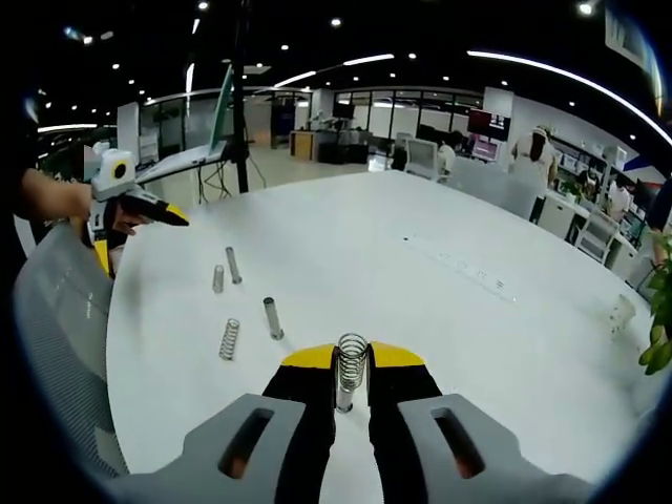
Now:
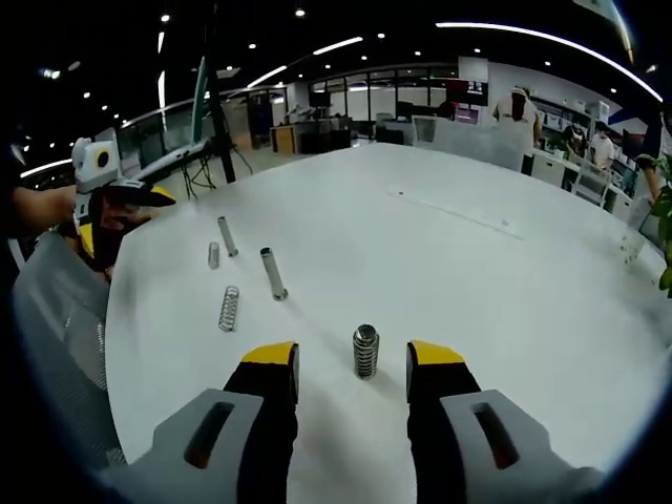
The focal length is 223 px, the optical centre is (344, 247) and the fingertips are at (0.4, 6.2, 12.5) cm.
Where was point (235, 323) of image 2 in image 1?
[234, 353]
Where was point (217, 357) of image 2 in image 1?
[216, 383]
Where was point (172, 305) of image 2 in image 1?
[176, 322]
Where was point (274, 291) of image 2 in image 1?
[272, 330]
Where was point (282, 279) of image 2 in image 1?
[279, 321]
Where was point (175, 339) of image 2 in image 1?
[178, 358]
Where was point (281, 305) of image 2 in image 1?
[277, 343]
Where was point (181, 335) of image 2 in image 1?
[183, 355]
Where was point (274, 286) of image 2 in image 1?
[272, 326]
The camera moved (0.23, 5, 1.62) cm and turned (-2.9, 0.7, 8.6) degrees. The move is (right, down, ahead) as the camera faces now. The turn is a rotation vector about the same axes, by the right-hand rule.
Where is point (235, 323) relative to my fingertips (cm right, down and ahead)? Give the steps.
In image 1: (234, 353)
Lens distortion: too large to triangulate
Depth by eye ≈ 19.3 cm
Right of the camera ≈ -10.9 cm
Down from the camera ≈ 7.6 cm
Offset = (right, down, depth) - fingertips = (-10.9, 7.6, 19.3) - (0.4, 6.2, 12.5) = (-11.3, 1.4, 6.8) cm
If I closed now, would that point be between the fingertips? no
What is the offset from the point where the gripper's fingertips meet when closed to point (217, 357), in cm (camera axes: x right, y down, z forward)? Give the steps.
In image 1: (216, 383)
Lens distortion: too large to triangulate
Depth by eye ≈ 15.9 cm
Right of the camera ≈ -11.5 cm
Down from the camera ≈ 9.9 cm
Offset = (right, down, depth) - fingertips = (-11.5, 9.9, 15.9) - (0.4, 6.2, 12.5) = (-11.9, 3.7, 3.4) cm
If I closed now, would that point be between the fingertips? no
